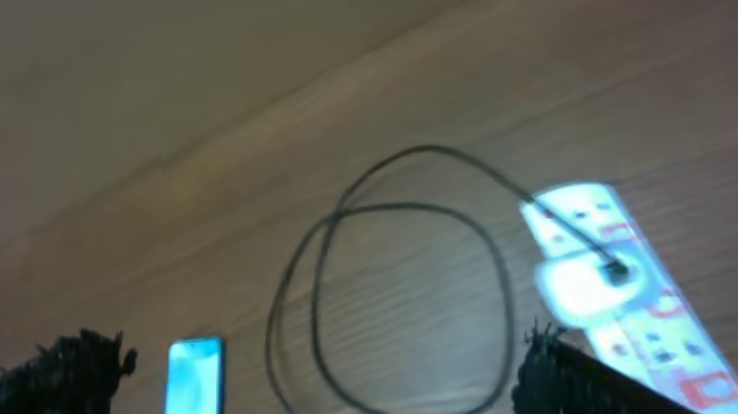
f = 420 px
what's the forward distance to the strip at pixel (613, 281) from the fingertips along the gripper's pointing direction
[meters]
0.158 meters
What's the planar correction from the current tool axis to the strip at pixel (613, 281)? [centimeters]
right 19.0 centimeters / down 9.1 centimeters
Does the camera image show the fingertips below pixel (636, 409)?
no
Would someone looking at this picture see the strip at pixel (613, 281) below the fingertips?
no
